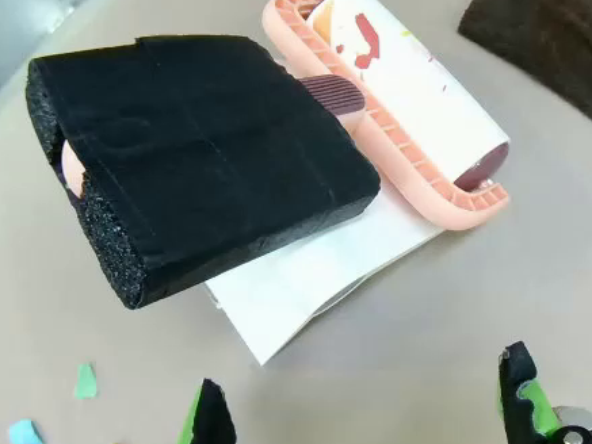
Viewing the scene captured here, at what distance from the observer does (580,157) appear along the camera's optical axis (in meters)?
0.23

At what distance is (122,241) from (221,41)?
0.09m

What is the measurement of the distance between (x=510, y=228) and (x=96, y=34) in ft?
0.95

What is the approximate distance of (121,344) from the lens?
265 millimetres

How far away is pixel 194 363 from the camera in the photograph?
0.834 feet

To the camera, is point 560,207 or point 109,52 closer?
point 109,52

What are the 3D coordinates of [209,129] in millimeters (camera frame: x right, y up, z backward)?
(-25, 26, -137)

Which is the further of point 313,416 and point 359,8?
point 313,416

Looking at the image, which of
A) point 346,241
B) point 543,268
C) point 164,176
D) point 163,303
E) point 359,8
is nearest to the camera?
point 164,176

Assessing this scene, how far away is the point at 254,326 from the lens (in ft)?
0.76

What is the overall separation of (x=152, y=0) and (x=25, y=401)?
0.918 feet

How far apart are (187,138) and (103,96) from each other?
0.090ft

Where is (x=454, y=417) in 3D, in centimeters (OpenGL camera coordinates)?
(7.8, -9.8, -22.2)

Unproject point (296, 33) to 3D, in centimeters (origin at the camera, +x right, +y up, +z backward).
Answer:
(0.0, 8.1, -19.9)

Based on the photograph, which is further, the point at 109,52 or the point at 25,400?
the point at 25,400

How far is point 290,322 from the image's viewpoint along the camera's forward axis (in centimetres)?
20.6

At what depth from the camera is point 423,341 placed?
23.2cm

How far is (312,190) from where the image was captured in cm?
14.2

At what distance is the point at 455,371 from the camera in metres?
0.23

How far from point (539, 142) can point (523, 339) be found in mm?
102

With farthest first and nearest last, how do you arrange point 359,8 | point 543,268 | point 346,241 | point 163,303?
point 163,303
point 543,268
point 359,8
point 346,241

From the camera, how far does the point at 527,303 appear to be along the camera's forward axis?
0.22 meters
